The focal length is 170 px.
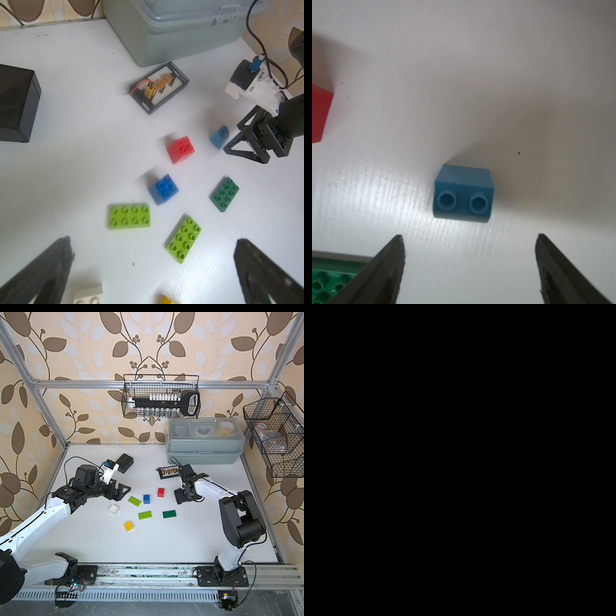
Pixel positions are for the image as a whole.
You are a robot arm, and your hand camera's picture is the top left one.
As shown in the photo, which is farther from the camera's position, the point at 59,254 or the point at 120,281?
the point at 120,281

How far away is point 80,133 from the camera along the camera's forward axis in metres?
0.30

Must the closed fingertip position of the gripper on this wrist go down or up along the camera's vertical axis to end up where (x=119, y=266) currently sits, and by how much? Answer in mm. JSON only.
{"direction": "down", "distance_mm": 102}

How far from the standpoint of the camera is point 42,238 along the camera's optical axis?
0.23m

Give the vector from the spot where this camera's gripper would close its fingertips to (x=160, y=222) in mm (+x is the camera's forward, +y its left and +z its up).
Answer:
(185, -12, -59)

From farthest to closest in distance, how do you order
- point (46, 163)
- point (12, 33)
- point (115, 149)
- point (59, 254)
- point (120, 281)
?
point (12, 33) > point (115, 149) > point (46, 163) > point (120, 281) > point (59, 254)

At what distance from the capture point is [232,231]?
312mm

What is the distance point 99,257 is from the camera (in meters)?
0.24

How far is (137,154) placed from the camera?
0.32 meters

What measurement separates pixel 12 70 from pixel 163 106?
262mm

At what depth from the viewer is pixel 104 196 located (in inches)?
10.69

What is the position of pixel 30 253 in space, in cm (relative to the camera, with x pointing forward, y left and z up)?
(22.0, 15.5, -12.2)

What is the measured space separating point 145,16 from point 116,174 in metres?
0.26

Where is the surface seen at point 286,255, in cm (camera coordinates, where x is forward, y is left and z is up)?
(32.6, -25.9, -18.6)

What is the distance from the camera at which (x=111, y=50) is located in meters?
0.39

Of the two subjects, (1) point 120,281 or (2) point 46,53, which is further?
(2) point 46,53

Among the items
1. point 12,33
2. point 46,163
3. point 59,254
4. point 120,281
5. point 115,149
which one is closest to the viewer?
point 59,254

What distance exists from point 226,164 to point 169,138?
5.38 inches

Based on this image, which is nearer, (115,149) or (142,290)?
(142,290)

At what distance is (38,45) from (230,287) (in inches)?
21.35

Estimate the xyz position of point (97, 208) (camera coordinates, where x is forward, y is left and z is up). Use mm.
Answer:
(262, 84, -81)

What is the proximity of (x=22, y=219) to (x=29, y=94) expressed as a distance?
168 millimetres

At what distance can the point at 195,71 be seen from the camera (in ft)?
1.48

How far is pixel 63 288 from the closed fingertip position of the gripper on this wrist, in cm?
5.1

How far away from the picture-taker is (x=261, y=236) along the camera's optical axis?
325mm

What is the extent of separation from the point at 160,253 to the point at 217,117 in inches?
12.07

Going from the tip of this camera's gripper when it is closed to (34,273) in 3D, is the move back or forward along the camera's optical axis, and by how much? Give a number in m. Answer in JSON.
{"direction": "back", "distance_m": 0.026}
